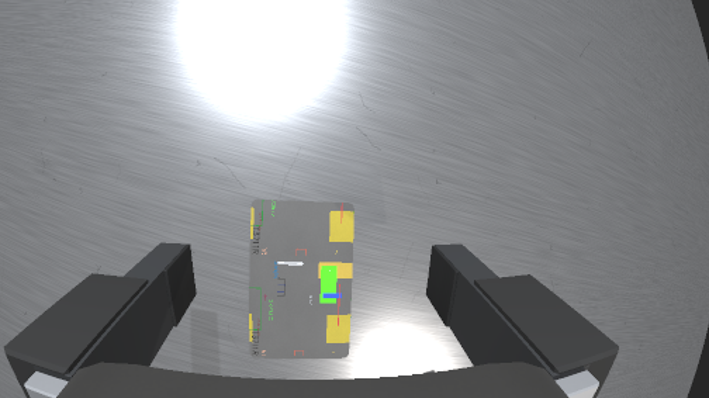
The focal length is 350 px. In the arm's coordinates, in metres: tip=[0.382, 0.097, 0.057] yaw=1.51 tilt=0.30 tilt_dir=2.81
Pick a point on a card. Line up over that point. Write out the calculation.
Card: at (300, 279)
Where the gripper would land: (304, 261)
Error right in the picture: about -0.001 m
Error up in the picture: about -0.009 m
Picture right, in the arm's axes = (cos(yaw), sin(yaw)) = (cos(1.51), sin(1.51)) = (0.061, 0.998)
Picture up, in the arm's axes = (-sin(yaw), cos(yaw)) = (-0.998, 0.061)
Move = error right * picture right + error up * picture up = -0.001 * (0.061, 0.998) + (-0.009) * (-0.998, 0.061) = (0.009, -0.002) m
Goal = tip + move = (0.382, 0.097) + (0.009, -0.002) = (0.391, 0.095) m
Length of the move = sqrt(0.009^2 + (-0.002)^2) = 0.009 m
Lined up to begin with (within 0.02 m)? 0.009 < 0.02, so yes
